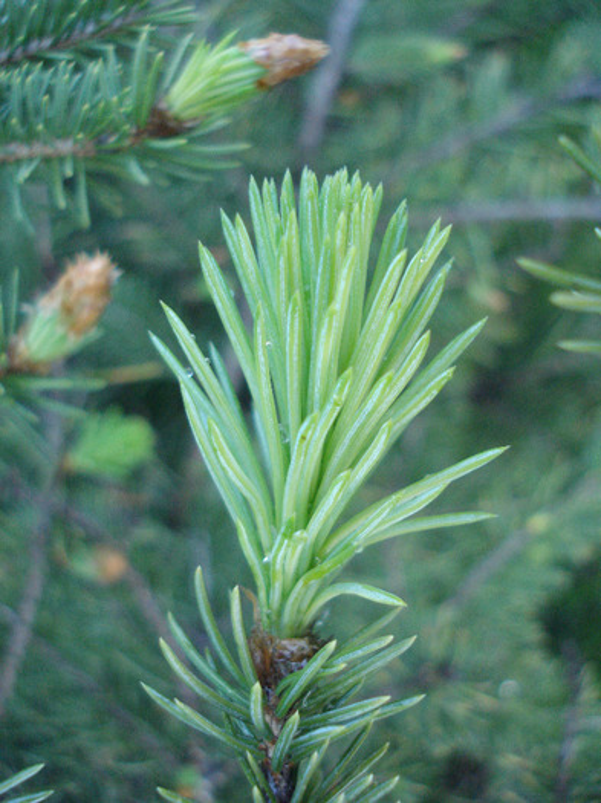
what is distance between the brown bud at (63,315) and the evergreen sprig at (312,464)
1.8 inches

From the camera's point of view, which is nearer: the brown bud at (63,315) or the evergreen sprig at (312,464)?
The evergreen sprig

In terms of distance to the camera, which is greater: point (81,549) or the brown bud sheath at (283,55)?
Point (81,549)

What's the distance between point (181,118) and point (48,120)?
0.7 inches

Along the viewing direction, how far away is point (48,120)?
5.1 inches

